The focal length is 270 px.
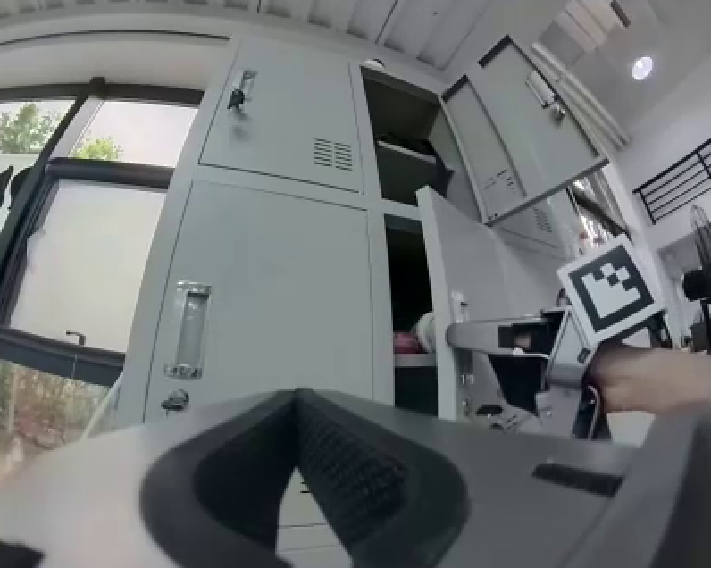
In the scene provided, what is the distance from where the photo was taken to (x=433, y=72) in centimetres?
148.3

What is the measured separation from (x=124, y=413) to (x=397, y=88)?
2.823 ft

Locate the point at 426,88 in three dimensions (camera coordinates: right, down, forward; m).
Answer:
(0.216, -0.522, 0.641)

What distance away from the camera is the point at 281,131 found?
39.3 cm

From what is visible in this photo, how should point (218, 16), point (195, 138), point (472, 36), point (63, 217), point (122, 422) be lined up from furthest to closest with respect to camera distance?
point (472, 36), point (218, 16), point (63, 217), point (195, 138), point (122, 422)

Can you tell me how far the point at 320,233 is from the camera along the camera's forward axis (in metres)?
0.36

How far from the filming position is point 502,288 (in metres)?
0.48

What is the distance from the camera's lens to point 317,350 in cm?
31.5

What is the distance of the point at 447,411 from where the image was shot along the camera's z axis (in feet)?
0.90

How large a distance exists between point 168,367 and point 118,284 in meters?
0.88

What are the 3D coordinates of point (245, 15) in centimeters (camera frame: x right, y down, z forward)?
(-50.5, -145.3, 96.7)

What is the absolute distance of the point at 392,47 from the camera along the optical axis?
136.6 centimetres

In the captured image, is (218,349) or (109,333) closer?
(218,349)

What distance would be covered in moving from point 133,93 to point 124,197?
77.5cm

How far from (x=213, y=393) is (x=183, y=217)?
21.9 cm

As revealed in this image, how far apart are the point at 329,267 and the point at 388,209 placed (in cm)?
15.2

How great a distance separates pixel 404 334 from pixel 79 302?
1116 mm

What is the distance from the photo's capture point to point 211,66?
3.403ft

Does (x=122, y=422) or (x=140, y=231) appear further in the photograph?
(x=140, y=231)

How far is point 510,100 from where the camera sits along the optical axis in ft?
1.64

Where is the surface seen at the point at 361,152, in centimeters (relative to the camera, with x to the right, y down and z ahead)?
(1.8, -23.2, 45.2)

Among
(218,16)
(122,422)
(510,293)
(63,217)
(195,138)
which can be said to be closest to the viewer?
(122,422)

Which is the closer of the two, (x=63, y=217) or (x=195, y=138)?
(x=195, y=138)
